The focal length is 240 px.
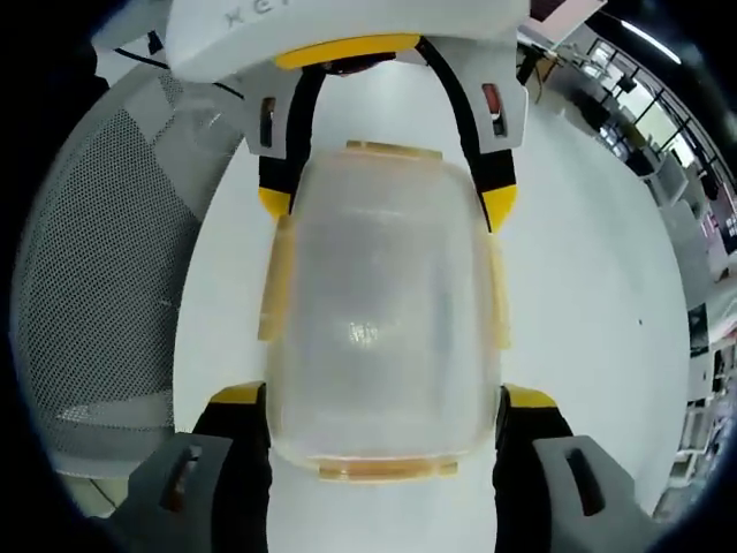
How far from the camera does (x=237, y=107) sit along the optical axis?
7.5 cm

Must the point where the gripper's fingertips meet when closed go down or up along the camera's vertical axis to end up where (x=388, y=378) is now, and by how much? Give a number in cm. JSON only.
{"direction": "down", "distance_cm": 2.0}

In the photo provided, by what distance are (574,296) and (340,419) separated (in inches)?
10.34

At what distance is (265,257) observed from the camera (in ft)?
0.60

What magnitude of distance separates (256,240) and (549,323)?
278 mm

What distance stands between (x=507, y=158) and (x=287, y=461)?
0.24 meters

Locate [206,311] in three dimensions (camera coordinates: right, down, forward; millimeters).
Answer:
(-139, 25, 162)

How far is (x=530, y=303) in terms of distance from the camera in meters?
0.20

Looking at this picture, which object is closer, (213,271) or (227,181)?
(213,271)

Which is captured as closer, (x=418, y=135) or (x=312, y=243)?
(x=312, y=243)

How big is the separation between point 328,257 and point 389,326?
2.85 inches

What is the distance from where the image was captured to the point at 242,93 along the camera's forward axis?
68 mm

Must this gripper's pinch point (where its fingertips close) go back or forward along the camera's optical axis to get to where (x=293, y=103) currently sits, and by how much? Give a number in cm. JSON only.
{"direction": "back", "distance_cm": 5.0}

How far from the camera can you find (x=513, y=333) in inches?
7.22

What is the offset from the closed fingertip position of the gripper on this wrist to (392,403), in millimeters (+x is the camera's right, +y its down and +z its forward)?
(0, 40, 45)

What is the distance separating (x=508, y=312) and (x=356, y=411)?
0.489 ft

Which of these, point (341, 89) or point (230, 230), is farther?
point (341, 89)

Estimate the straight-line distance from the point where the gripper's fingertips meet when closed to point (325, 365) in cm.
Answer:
6.9

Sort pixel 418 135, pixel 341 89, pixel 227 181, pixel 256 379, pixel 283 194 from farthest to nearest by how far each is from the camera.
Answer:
pixel 341 89 > pixel 418 135 > pixel 227 181 > pixel 256 379 > pixel 283 194

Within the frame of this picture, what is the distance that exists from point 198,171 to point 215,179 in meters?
0.03

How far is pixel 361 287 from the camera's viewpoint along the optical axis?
19.0 cm

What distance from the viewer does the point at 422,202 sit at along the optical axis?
0.20 meters

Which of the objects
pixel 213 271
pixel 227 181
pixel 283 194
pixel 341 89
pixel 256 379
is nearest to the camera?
pixel 283 194

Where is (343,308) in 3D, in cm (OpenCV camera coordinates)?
(-2.6, 2.1, 18.5)

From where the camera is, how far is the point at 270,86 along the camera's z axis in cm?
6.7

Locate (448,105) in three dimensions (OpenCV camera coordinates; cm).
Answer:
(10.6, -26.2, 28.6)

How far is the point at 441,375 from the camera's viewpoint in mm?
184
